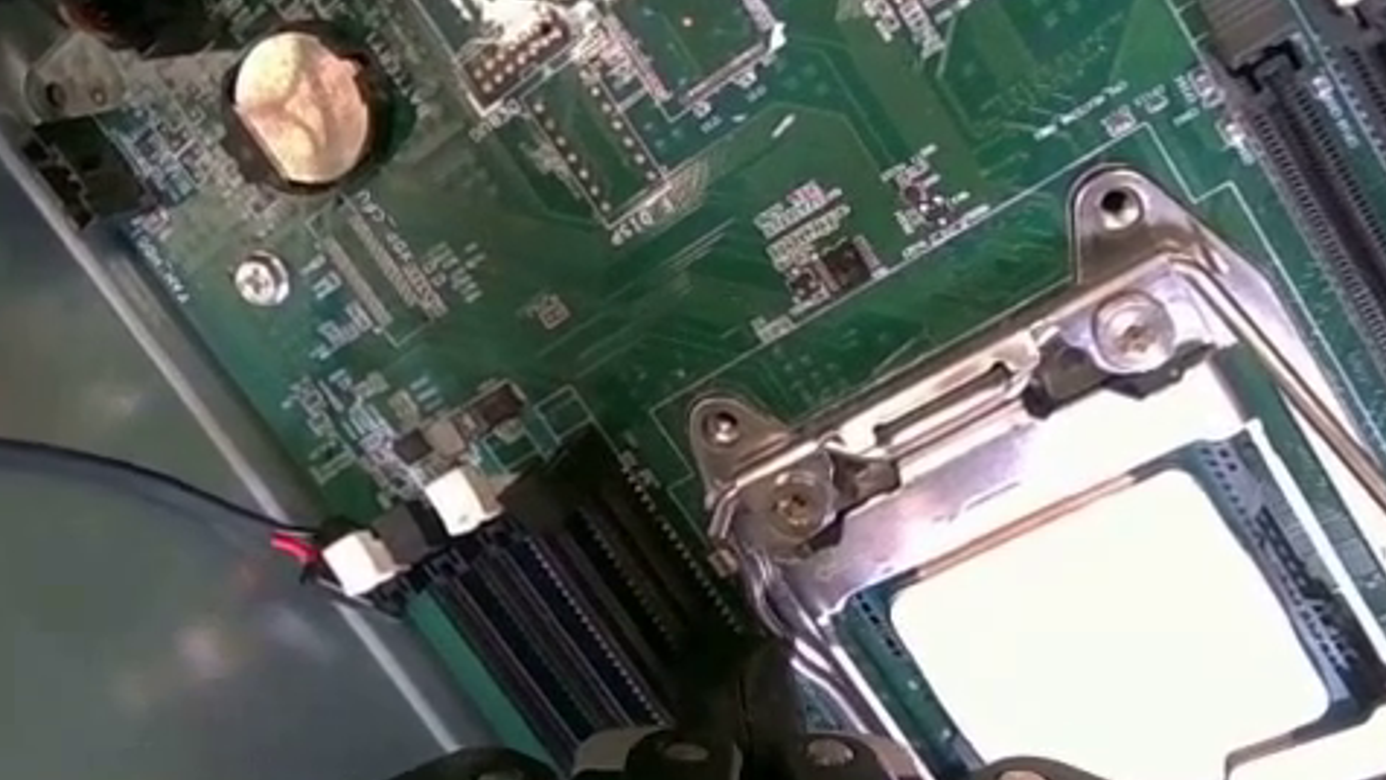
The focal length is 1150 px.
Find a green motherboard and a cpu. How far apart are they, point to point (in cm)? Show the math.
Green motherboard: at (674, 59), depth ≈ 14.2 cm
Cpu: at (1113, 633), depth ≈ 14.3 cm
Gap across the image ≈ 9.0 cm
Depth gap = 14.3 - 14.2 = 0.1 cm
Total distance = √(gap across the image² + depth gap²) = √(9.0² + 0.1²) = 9.0 cm
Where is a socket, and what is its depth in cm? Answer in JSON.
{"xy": [1137, 531], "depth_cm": 13.8}
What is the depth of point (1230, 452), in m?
0.134
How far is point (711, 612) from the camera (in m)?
0.165
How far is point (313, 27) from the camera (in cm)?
15.0
